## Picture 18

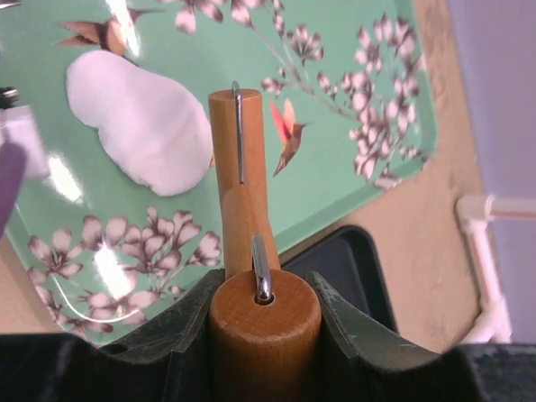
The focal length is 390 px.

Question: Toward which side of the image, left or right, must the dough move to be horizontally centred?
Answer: Right.

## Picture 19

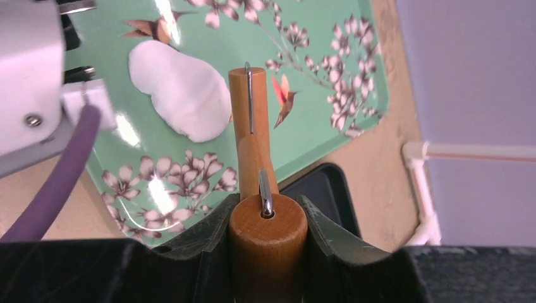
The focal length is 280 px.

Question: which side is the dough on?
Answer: Left.

